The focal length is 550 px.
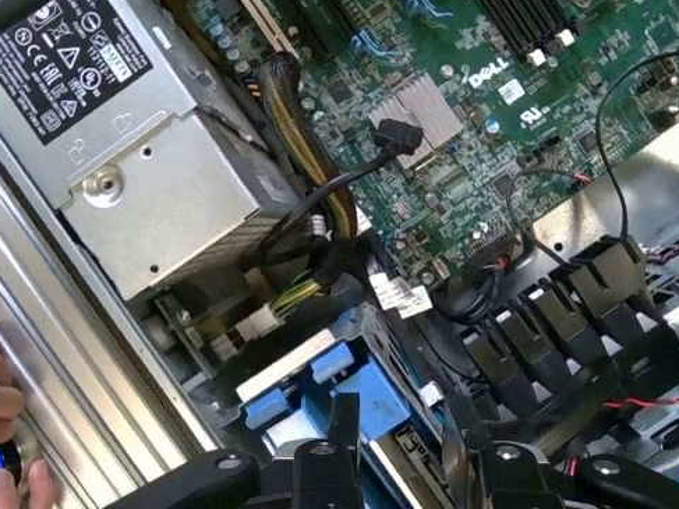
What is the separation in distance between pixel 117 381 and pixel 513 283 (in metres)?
0.279

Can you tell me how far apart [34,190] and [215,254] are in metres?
0.071

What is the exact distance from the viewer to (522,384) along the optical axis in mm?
269

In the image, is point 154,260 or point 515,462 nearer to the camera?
point 515,462

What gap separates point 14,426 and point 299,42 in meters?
0.324

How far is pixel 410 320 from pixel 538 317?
66mm

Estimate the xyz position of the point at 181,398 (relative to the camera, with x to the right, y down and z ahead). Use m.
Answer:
(-0.058, 0.053, 0.205)

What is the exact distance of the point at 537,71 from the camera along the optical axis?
0.337 m

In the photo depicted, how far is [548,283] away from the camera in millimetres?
280

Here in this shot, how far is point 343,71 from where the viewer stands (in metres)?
0.344

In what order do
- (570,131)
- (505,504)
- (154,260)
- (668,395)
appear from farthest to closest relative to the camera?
(570,131) → (668,395) → (154,260) → (505,504)

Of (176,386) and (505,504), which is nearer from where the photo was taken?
(505,504)

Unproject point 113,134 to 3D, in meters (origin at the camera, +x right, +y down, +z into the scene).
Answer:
(-0.082, -0.044, 0.203)

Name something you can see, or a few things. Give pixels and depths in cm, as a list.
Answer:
- green motherboard [473, 43]: 33.9 cm

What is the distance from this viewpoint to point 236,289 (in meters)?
0.303

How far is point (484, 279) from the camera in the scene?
1.123 feet

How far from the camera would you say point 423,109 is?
33.2cm

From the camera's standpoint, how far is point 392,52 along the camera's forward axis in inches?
12.82
